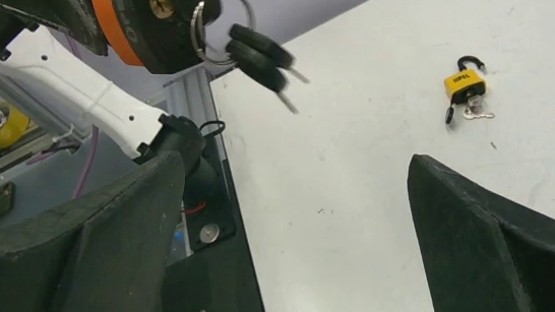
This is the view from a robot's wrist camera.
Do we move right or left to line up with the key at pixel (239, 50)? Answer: Left for the key at pixel (239, 50).
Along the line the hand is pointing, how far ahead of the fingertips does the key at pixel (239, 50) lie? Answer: 3.0 centimetres along the approach axis.
